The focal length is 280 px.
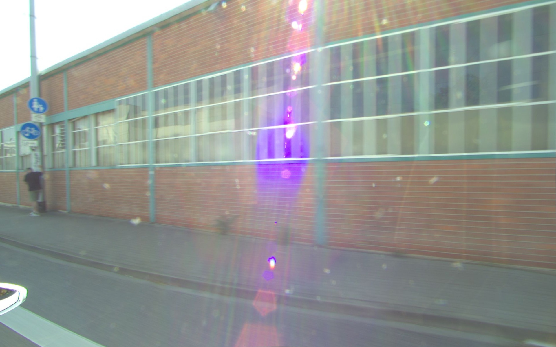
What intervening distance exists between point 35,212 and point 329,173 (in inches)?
433

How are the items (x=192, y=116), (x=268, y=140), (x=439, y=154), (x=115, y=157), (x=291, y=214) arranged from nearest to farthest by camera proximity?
1. (x=439, y=154)
2. (x=291, y=214)
3. (x=268, y=140)
4. (x=192, y=116)
5. (x=115, y=157)

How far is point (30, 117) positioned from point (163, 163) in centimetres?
923

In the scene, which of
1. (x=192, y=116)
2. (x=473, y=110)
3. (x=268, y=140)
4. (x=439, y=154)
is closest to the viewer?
(x=473, y=110)

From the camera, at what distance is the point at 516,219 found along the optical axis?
4.00 m

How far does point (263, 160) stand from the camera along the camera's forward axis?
257 inches

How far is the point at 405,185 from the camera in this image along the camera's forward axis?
4.62 metres

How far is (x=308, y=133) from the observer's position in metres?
6.15

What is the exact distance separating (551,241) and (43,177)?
44.3ft

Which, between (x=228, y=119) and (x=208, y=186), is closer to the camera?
(x=208, y=186)

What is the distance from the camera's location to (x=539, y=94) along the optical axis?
4.19 metres

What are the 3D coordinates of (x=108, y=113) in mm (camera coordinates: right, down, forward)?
(-5516, -2042, 9231)

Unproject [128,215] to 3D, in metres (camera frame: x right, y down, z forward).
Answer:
(-4.47, 1.05, 8.49)

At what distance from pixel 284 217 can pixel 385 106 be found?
109 inches

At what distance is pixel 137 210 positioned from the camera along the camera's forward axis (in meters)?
8.26

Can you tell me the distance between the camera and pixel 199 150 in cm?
699

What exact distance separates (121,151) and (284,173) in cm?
588

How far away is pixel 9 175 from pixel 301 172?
52.5 ft

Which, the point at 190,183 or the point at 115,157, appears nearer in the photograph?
the point at 190,183

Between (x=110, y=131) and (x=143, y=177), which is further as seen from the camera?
(x=110, y=131)

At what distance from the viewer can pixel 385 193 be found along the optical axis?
476cm

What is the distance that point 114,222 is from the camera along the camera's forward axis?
826 cm

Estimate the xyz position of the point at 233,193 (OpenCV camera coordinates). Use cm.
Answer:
(-100, 31, 631)
